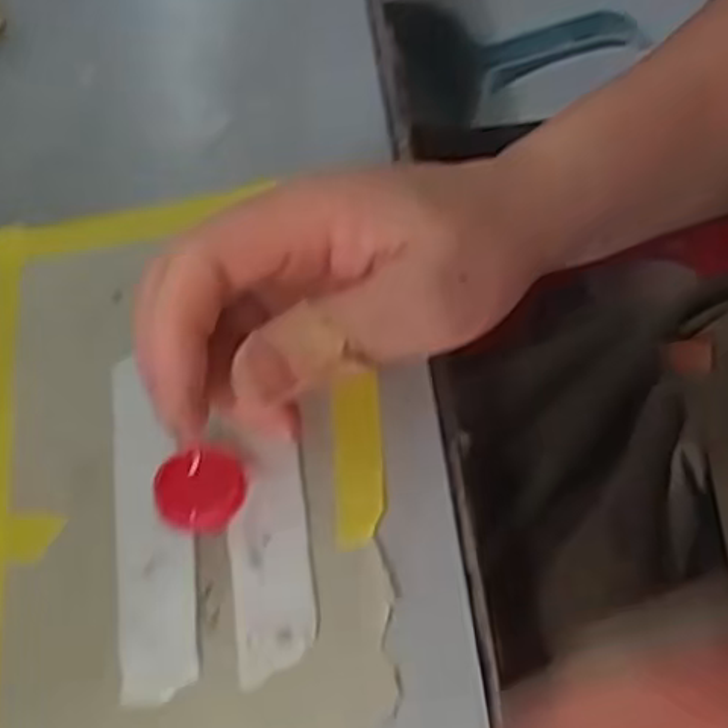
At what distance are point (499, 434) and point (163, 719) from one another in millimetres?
209

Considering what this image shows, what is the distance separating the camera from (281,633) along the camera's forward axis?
27.8 centimetres

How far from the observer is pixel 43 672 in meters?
0.277

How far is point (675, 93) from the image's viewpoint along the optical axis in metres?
0.331

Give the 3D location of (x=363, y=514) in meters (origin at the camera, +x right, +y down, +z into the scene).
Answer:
(0.000, 0.047, 0.294)

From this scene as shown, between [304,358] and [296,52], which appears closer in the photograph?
[304,358]

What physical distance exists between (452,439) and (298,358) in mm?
83

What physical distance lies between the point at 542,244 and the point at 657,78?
9.0 centimetres

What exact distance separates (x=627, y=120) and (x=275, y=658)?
210 mm

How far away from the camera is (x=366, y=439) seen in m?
0.304

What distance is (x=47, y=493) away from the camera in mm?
304

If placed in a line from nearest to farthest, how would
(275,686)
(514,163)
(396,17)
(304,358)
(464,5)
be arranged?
(304,358) < (275,686) < (514,163) < (396,17) < (464,5)

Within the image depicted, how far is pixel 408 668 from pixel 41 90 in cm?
28.4

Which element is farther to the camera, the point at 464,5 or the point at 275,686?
the point at 464,5

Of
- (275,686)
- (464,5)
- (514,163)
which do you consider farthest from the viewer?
(464,5)

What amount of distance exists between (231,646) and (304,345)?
0.097 meters

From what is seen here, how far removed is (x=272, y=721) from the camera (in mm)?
268

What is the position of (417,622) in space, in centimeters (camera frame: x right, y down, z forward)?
(1.6, 7.6, 27.8)

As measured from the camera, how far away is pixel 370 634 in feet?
0.908

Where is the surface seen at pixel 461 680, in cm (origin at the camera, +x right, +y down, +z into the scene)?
(2.8, 9.1, 27.0)

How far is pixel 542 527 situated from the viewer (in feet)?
1.350

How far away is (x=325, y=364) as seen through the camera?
0.816 ft

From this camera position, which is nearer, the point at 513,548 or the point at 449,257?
the point at 449,257
